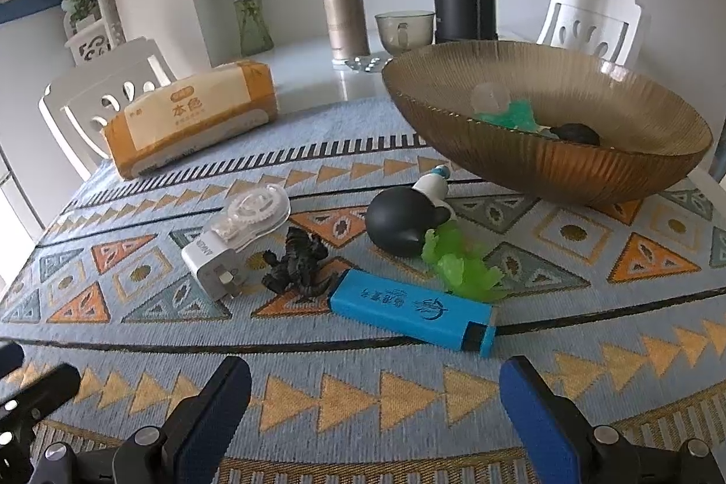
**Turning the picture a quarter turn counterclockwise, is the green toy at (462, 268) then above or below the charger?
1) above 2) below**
1)

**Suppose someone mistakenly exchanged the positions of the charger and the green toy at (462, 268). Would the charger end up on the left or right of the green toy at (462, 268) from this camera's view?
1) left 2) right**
2)

